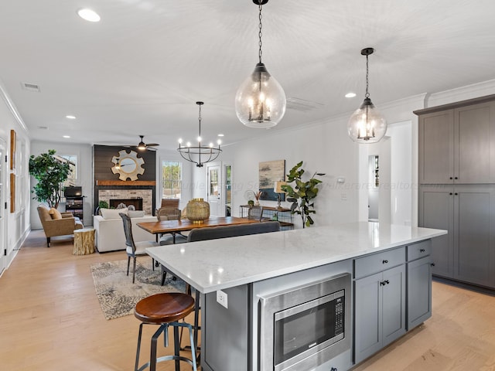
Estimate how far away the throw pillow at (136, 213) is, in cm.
560.5
